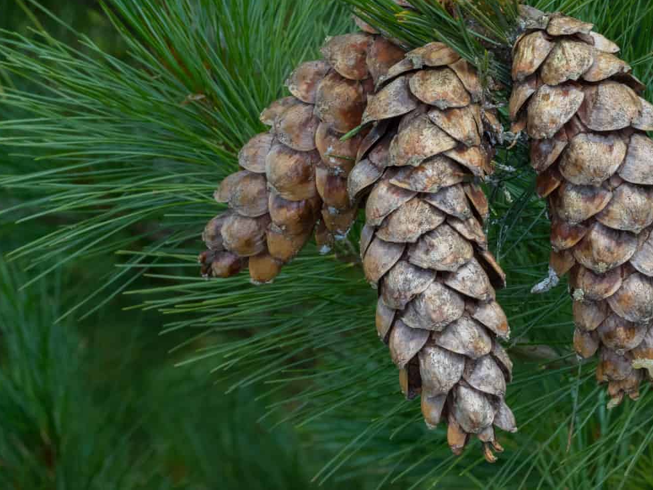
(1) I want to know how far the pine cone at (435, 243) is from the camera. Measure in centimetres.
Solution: 45.1 centimetres
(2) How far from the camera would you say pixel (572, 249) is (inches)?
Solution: 18.6 inches
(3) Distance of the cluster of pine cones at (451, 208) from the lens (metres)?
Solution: 0.452 metres
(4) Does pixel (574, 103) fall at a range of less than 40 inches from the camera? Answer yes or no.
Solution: Yes
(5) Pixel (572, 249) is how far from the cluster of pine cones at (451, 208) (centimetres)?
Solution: 5.3 centimetres
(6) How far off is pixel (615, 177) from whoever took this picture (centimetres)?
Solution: 45.9 centimetres
